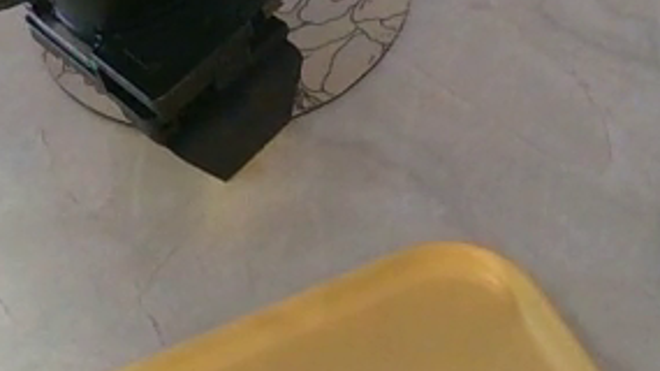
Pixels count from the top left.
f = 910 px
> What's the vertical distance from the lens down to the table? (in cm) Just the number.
30.0
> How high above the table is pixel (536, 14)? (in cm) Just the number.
0.0
